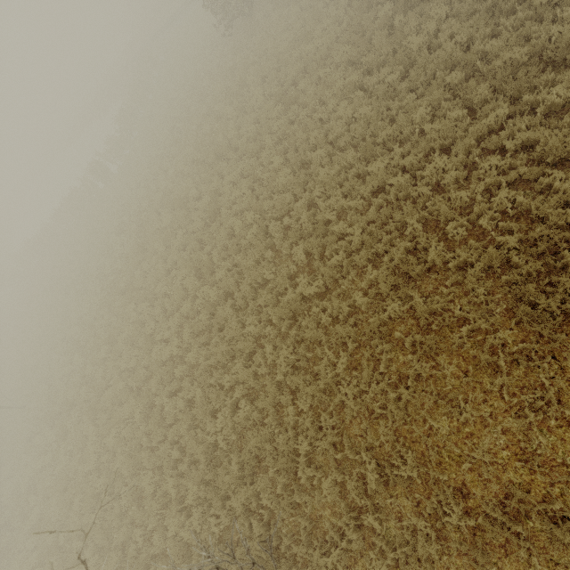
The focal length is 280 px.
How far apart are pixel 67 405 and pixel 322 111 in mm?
18327

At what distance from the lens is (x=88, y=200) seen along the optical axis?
86.1 ft

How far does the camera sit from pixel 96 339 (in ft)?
49.3

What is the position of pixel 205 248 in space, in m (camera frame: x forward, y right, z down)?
(12.56, -3.51, -1.59)

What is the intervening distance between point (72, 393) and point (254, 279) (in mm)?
12086

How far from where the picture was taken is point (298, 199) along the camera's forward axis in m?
10.8

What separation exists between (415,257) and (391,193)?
2.28m

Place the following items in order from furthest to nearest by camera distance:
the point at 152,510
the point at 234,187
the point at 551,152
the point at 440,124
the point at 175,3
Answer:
the point at 175,3 → the point at 234,187 → the point at 152,510 → the point at 440,124 → the point at 551,152

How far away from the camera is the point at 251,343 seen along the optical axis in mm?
8977

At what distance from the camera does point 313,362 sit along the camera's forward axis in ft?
26.3

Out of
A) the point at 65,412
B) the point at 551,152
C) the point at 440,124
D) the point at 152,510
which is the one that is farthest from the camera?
the point at 65,412

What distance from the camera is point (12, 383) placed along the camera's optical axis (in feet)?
67.0

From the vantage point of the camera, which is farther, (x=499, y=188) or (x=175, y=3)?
(x=175, y=3)

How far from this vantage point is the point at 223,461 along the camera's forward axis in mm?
8312

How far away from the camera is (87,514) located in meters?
10.8

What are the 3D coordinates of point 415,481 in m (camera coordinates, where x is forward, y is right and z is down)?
(5.78, 2.65, 3.98)

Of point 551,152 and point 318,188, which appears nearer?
point 551,152

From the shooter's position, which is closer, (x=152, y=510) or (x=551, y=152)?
(x=551, y=152)

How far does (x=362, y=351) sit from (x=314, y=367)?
130cm
